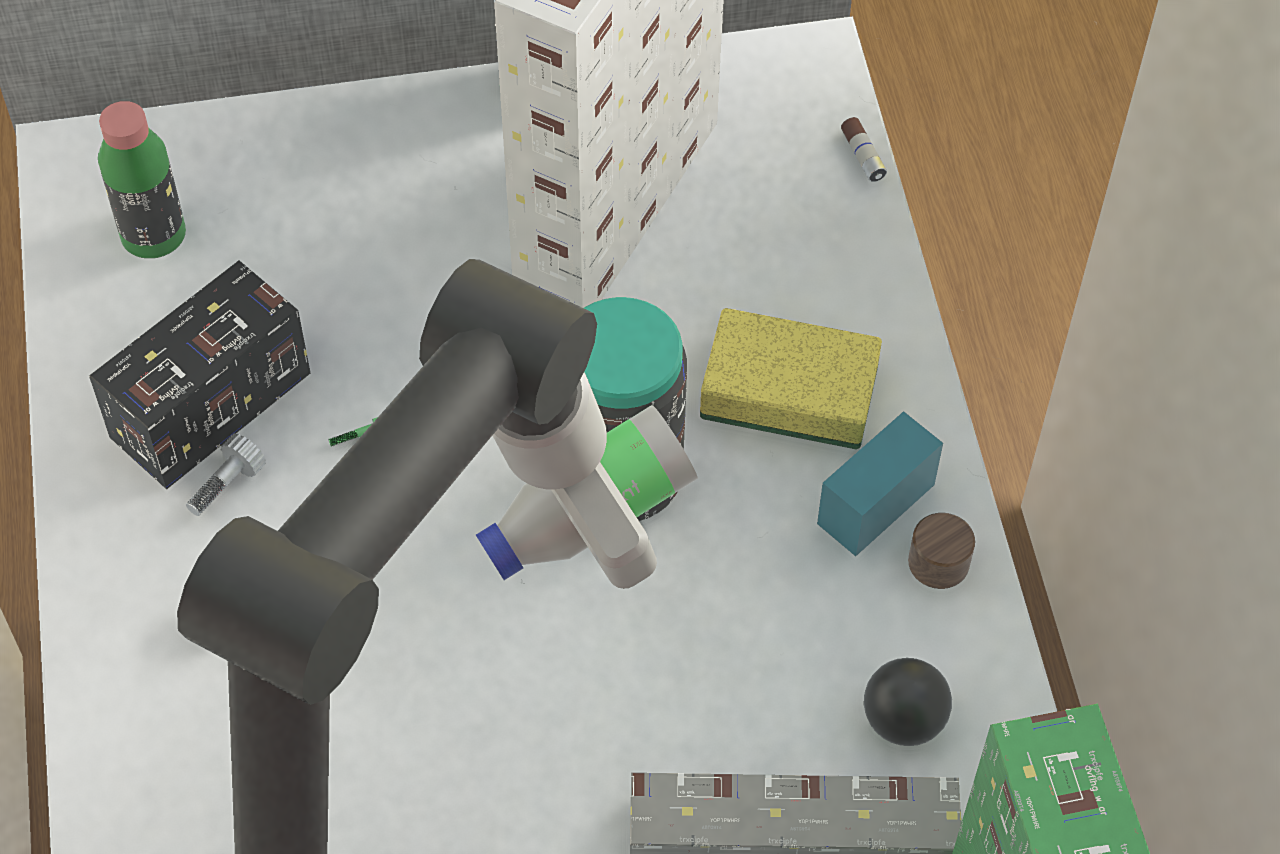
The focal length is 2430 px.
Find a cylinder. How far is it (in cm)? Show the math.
Position in the image: (941, 550)
Opposite edges: (932, 587), (950, 514)
Size in the image = √((950 - 932)² + (587 - 514)²) = 75 px
Physical size ≈ 4.7 cm
Depth = focal length · physical size / size in the image = 2430 · 4.7 / 75 = 152.3 cm
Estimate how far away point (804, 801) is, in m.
1.418
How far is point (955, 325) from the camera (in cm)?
262.6
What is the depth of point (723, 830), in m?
1.408
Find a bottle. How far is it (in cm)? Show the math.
Position in the image: (139, 183)
Opposite edges: (106, 188), (171, 170)
Size in the image = √((171 - 106)² + (188 - 170)²) = 67 px
Physical size ≈ 4.4 cm
Depth = focal length · physical size / size in the image = 2430 · 4.4 / 67 = 159.6 cm
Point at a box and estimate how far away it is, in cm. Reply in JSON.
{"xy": [599, 127], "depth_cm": 150.2}
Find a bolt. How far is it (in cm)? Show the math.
Position in the image: (234, 464)
Opposite edges: (188, 509), (253, 444)
Size in the image = √((253 - 188)² + (509 - 444)²) = 92 px
Physical size ≈ 5.9 cm
Depth = focal length · physical size / size in the image = 2430 · 5.9 / 92 = 155.8 cm
